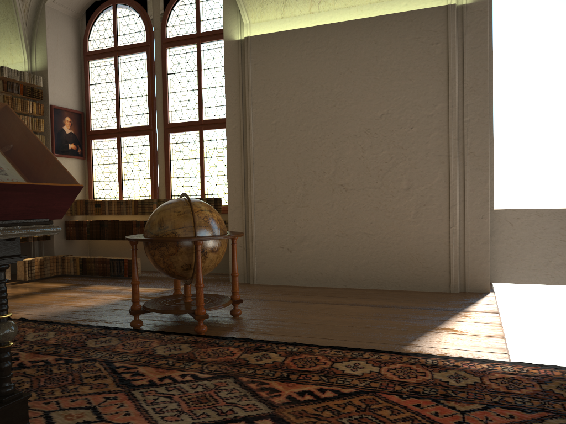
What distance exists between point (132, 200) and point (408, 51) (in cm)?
549

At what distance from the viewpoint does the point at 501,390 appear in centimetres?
324

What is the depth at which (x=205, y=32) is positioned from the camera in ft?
30.0

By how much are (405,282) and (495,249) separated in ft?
5.37

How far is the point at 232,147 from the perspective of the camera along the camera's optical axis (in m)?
8.12

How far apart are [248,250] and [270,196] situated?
1.00 meters

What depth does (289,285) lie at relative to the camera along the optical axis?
25.4 feet

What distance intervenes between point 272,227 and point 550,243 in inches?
165

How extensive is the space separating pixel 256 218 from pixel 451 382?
493 cm

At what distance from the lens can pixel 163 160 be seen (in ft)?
31.8

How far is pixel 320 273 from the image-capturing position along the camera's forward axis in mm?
7561

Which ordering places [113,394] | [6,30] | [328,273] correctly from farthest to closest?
[6,30] → [328,273] → [113,394]

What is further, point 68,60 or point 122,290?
point 68,60

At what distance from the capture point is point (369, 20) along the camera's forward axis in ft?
23.4

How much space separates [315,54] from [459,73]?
211cm

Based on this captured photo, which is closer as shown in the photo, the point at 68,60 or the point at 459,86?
the point at 459,86

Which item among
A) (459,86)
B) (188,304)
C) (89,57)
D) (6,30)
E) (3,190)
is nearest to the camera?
(3,190)

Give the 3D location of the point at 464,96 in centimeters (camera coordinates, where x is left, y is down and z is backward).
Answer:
(-251, -173, -678)

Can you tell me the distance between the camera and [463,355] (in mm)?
4076

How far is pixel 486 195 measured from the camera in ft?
22.1

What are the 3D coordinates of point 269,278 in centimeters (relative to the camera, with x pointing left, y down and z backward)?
(22, 91, -787)

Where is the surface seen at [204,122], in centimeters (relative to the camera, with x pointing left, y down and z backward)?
(147, -188, -923)

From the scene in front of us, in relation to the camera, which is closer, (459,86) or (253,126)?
(459,86)
